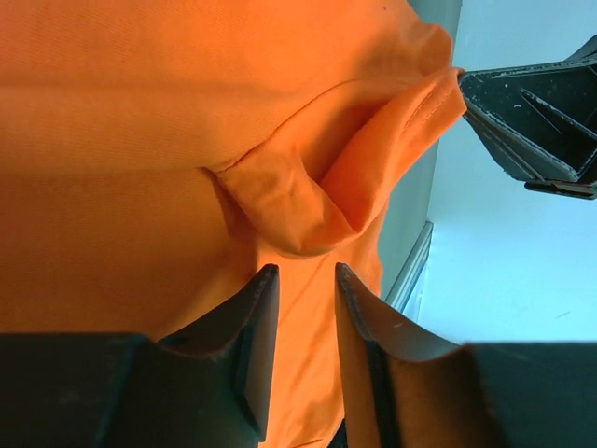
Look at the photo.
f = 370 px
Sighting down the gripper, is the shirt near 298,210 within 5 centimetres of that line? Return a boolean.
true
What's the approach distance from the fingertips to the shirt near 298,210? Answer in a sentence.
Counting only the direction the gripper points, the shirt near 298,210 is ahead of the jaw tips by 0.4 inches.
